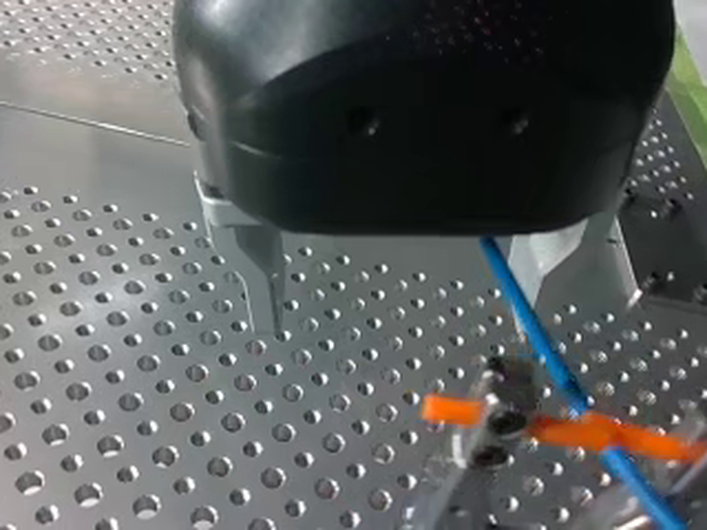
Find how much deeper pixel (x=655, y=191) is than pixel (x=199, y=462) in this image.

It's 0.209 meters farther away.

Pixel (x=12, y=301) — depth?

About 0.284 meters.

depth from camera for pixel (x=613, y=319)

Roughly 0.350 meters from the viewpoint.

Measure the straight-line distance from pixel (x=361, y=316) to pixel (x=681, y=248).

Looks like 0.212 meters.

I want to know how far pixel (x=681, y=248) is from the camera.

Looks like 0.401 meters.

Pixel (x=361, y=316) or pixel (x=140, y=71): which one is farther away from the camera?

Pixel (x=140, y=71), by depth.

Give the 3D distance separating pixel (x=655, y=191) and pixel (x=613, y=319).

Around 0.144 meters.

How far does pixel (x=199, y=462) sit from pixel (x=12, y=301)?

roughly 0.112 meters

